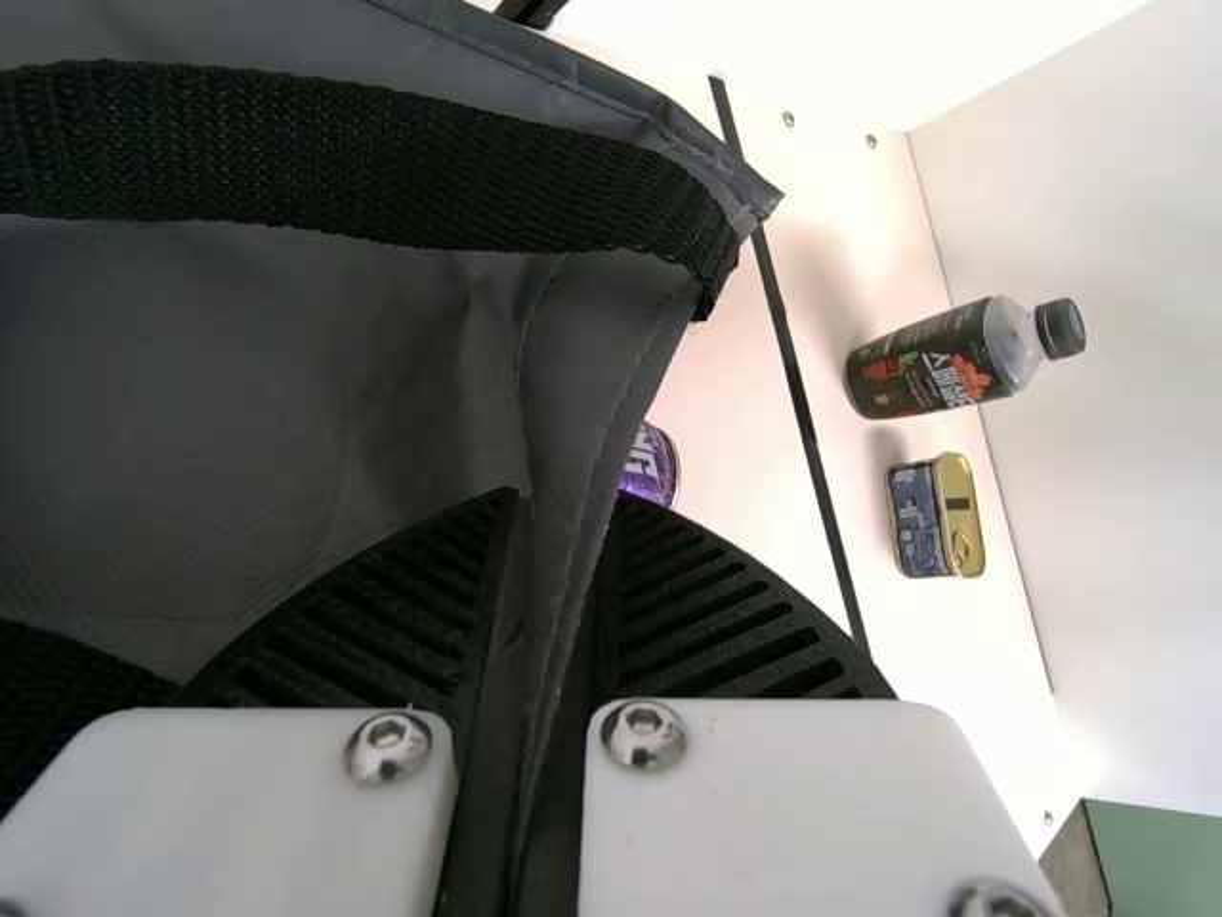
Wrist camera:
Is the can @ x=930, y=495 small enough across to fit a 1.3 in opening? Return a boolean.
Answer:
False
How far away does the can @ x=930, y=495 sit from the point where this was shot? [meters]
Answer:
Depth: 0.574 m.
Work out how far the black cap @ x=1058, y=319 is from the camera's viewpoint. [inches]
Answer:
It's 19.6 in away.
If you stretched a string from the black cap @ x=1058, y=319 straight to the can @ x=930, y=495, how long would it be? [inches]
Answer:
Best guess: 6.1 in.
